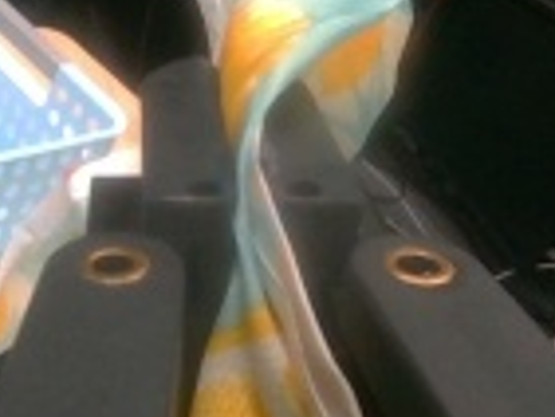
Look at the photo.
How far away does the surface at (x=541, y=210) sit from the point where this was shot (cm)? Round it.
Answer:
I'd say 186 centimetres.
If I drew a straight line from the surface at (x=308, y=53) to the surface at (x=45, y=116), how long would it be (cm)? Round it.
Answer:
roughly 41 centimetres
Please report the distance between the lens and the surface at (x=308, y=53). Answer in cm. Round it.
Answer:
It's 10 centimetres away.
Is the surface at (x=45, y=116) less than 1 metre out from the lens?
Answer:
Yes.
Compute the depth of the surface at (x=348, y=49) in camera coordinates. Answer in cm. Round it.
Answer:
Close to 11 centimetres.
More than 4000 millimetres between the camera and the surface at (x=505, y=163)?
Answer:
No.
